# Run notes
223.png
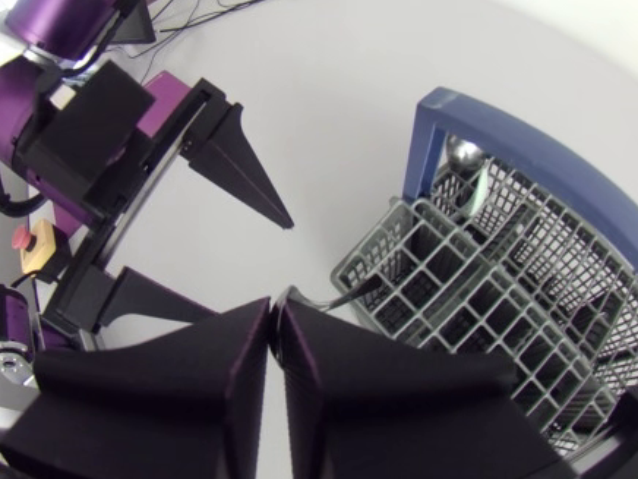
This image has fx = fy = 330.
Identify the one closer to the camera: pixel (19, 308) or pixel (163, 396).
Pixel (163, 396)
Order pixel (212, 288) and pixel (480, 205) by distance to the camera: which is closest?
Pixel (480, 205)
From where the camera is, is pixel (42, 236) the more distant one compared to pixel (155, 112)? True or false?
False
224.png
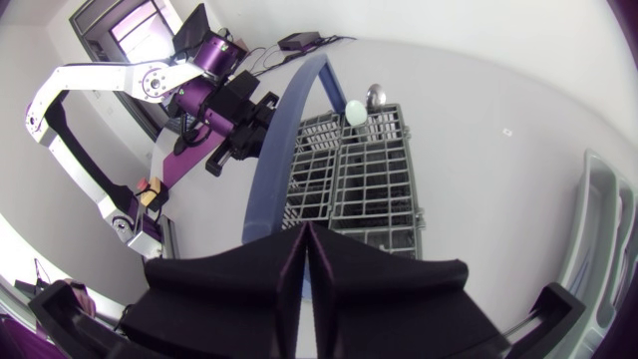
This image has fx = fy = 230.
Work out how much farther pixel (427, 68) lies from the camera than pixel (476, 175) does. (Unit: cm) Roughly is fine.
Approx. 23 centimeters
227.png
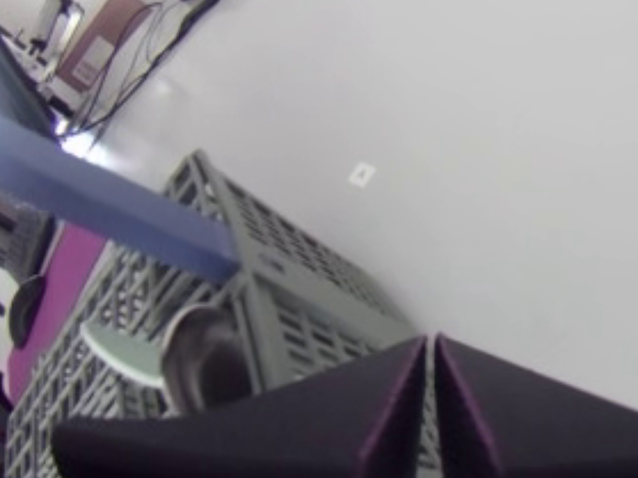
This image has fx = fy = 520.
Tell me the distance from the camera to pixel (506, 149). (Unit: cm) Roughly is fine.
Approx. 25 centimeters
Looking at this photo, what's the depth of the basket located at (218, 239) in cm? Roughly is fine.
Approx. 17 centimeters
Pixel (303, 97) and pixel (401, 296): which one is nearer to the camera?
Pixel (401, 296)
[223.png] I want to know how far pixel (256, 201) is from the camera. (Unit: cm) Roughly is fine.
Approx. 19 centimeters
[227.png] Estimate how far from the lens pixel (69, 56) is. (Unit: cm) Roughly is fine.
Approx. 193 centimeters
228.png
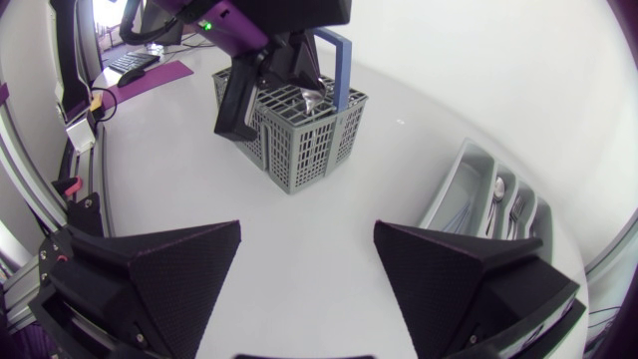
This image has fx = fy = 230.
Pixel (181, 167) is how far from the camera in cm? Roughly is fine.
Approx. 34 centimeters
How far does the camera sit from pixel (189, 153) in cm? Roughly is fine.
Approx. 37 centimeters
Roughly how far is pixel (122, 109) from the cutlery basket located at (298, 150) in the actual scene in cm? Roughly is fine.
Approx. 58 centimeters
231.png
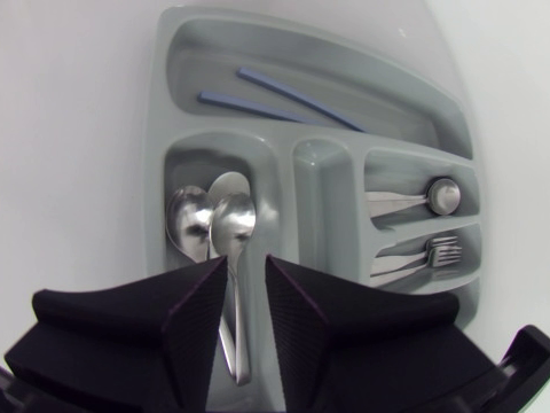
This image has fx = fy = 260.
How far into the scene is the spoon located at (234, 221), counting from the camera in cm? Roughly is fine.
Approx. 13 centimeters
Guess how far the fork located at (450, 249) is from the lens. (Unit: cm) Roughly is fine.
Approx. 27 centimeters
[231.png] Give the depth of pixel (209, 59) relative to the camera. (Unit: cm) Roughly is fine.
Approx. 16 centimeters
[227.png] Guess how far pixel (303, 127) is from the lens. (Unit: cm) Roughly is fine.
Approx. 40 centimeters
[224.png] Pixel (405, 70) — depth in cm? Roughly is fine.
Approx. 53 centimeters
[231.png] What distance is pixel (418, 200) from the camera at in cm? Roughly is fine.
Approx. 25 centimeters
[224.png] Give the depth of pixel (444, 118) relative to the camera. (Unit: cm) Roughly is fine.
Approx. 37 centimeters
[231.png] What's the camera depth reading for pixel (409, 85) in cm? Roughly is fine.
Approx. 22 centimeters
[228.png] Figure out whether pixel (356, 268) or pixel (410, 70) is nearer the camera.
Pixel (356, 268)
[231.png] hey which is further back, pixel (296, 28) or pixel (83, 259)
Pixel (296, 28)
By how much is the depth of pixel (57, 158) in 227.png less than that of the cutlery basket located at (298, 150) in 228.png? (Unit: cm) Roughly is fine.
11 centimeters
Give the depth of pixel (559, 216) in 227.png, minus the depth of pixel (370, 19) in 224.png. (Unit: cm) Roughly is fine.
-48 centimeters
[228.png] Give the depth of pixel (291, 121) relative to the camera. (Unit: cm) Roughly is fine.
Approx. 24 centimeters
